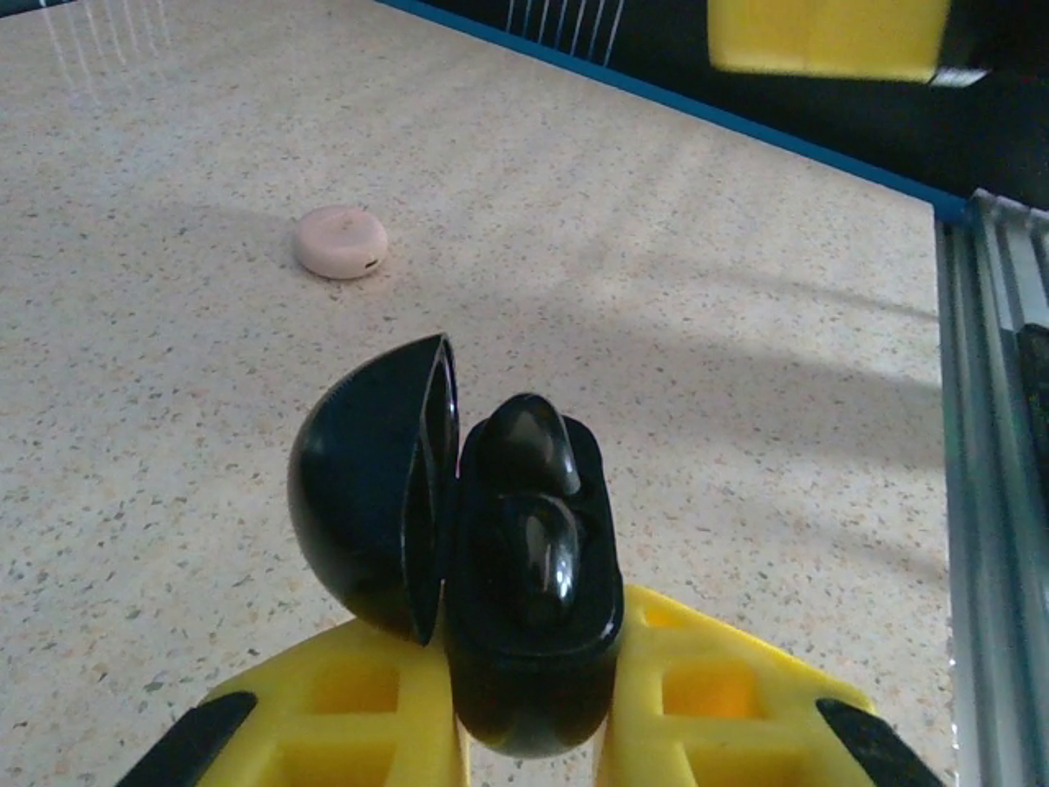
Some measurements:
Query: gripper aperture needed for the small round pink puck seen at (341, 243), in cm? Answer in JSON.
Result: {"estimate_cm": 4.9}
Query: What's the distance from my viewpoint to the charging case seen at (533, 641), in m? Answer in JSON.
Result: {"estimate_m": 0.064}
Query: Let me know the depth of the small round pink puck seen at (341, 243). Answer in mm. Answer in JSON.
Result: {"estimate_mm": 333}
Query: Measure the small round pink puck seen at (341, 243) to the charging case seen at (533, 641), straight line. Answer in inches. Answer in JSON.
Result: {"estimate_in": 12.0}
